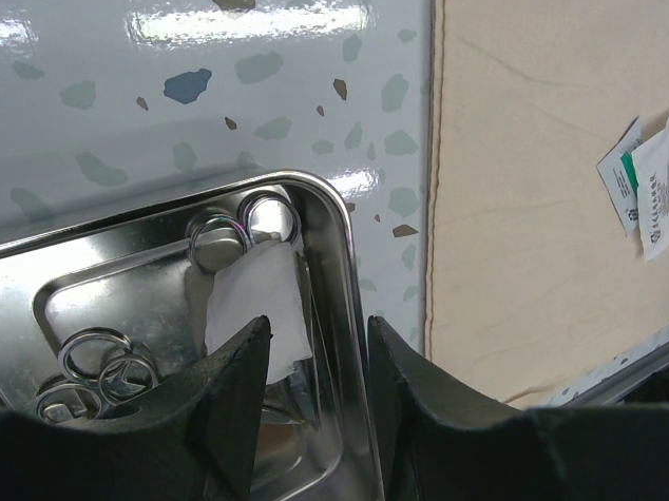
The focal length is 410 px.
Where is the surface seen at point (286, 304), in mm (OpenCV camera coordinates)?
(-23, 26, 202)

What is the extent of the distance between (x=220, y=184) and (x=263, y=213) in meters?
0.056

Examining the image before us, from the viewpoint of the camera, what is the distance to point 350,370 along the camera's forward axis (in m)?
0.218

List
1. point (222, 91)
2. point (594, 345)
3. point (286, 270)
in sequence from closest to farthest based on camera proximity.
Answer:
point (222, 91) → point (286, 270) → point (594, 345)

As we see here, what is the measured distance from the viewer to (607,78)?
0.864 feet

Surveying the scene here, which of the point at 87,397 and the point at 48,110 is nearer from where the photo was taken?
the point at 48,110

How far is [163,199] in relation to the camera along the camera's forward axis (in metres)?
0.133

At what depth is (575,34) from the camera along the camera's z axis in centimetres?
23.8

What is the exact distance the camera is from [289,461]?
264 millimetres

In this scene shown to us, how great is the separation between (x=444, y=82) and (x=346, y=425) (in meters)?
0.212

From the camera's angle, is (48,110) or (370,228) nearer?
(48,110)

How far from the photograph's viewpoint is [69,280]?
0.168 metres

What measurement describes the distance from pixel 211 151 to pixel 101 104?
43mm

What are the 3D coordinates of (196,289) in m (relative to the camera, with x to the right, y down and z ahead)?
(-0.065, 0.018, 0.194)

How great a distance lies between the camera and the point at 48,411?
0.602 feet

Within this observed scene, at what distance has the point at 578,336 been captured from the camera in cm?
36.7

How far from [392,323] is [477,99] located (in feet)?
0.462

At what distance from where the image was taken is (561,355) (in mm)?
365

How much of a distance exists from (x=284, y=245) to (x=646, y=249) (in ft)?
1.121

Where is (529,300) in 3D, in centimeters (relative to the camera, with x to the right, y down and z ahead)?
(15.0, 3.8, 31.2)

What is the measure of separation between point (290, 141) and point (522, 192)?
0.163 m

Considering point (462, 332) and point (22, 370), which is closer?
point (22, 370)

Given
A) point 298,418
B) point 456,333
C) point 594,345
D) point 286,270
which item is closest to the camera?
point 286,270
